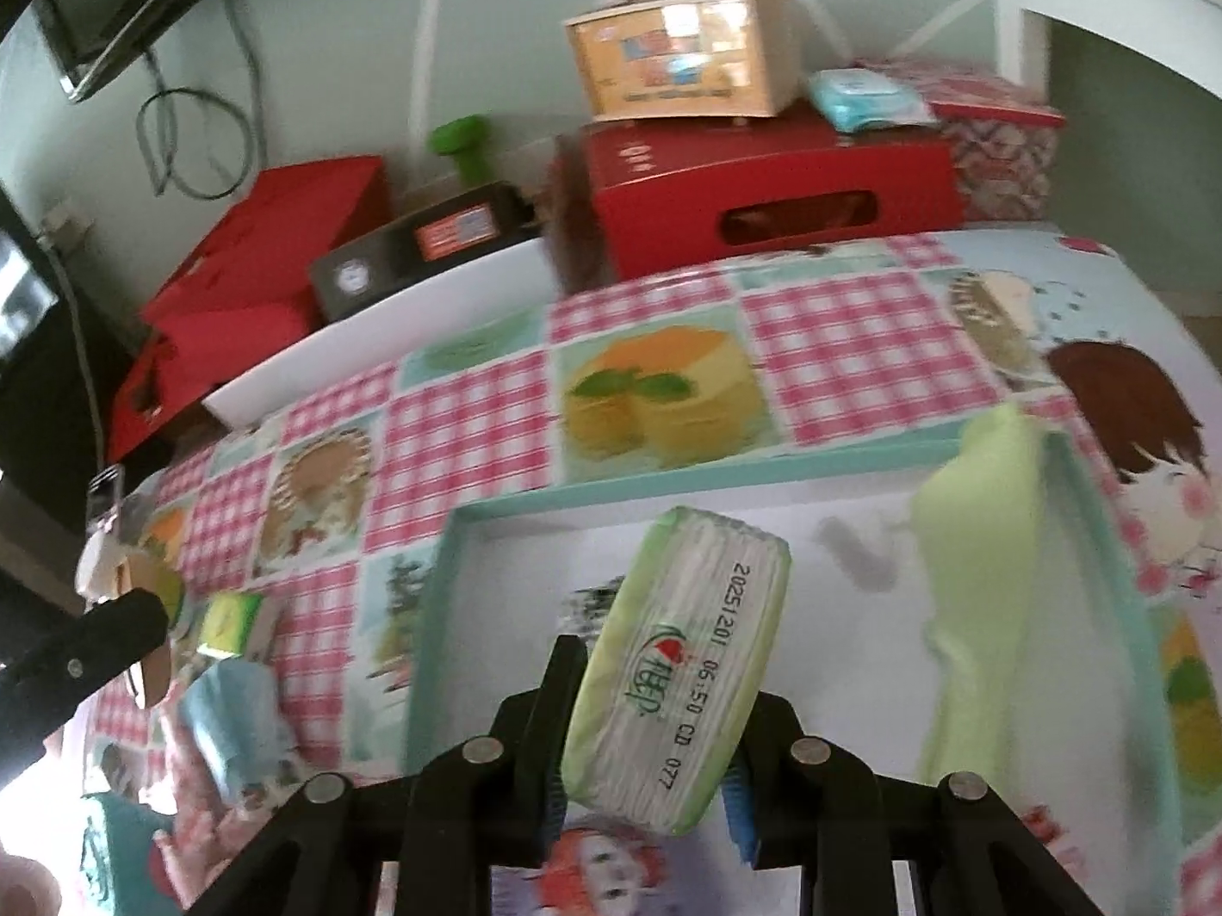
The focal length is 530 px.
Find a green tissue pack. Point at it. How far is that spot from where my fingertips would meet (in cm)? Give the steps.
Where the fingertips would meet: pixel (643, 657), depth ≈ 12.9 cm
Green tissue pack: pixel (678, 676), depth ≈ 7.6 cm
Forward = object depth − fingertip depth = 7.6 − 12.9 = -5.3 cm
Right of the fingertips ≈ 0.5 cm
Down from the fingertips ≈ -1.2 cm
Total distance = √(forward² + right² + down²) = √((-5.3)² + 0.5² + (-1.2)²) = 5.5 cm
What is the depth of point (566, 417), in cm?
29.4
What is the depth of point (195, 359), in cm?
39.1
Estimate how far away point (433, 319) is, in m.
0.395
